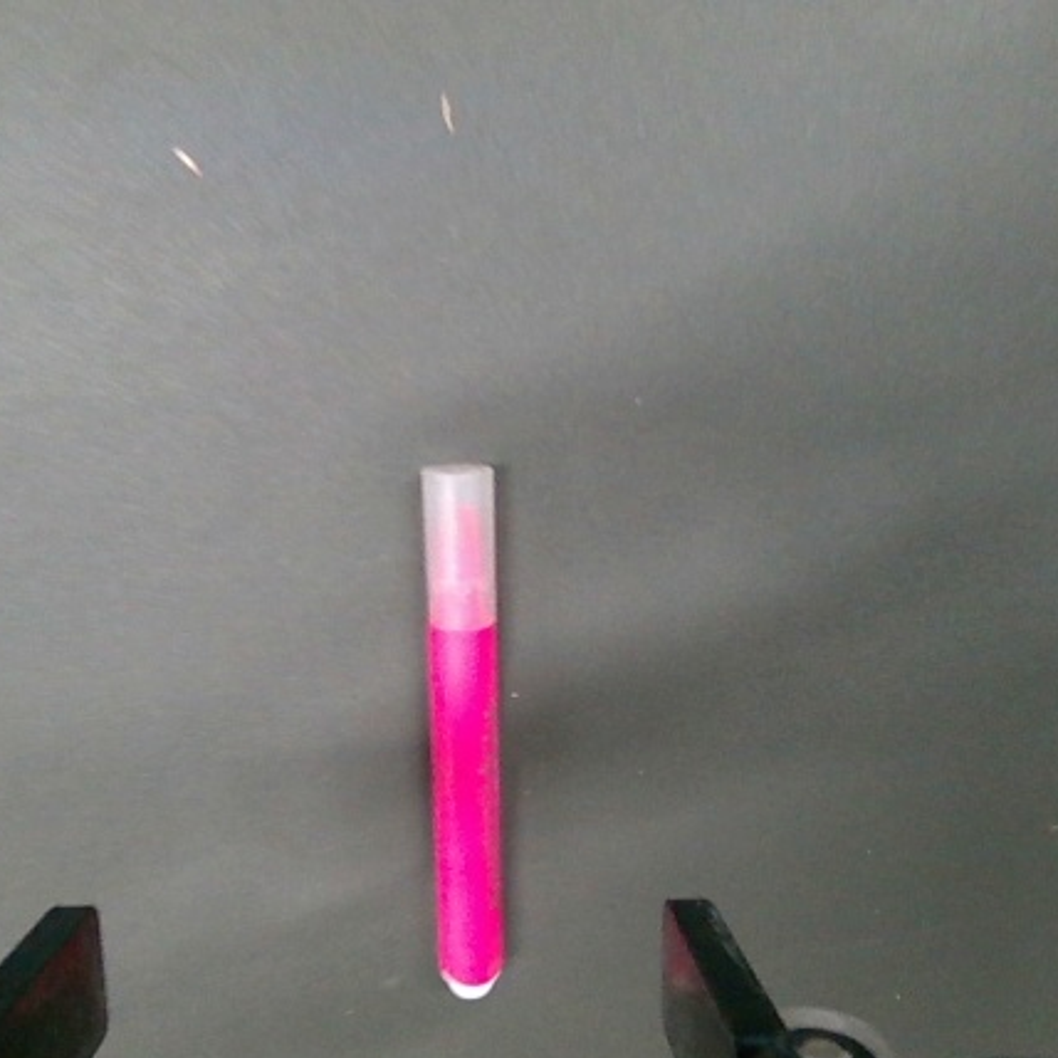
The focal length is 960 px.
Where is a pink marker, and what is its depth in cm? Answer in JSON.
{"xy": [465, 792], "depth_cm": 22.6}
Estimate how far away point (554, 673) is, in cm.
23.1
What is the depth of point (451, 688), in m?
0.220
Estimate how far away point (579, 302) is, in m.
0.208
